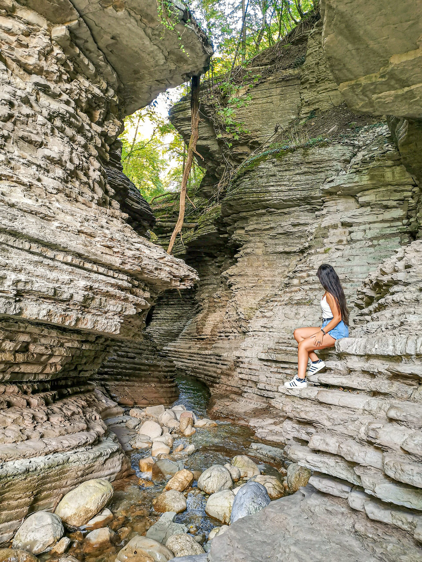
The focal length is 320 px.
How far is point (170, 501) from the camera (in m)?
3.799
